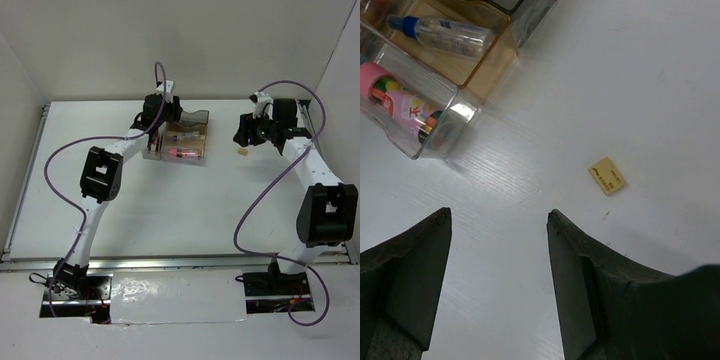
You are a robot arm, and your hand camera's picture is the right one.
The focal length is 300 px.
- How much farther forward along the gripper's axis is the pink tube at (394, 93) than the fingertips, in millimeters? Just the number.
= 183
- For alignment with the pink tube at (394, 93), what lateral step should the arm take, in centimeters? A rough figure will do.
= left: 12
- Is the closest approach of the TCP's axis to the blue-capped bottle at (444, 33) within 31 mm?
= No
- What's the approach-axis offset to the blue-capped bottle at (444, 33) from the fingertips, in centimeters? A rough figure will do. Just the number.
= 25
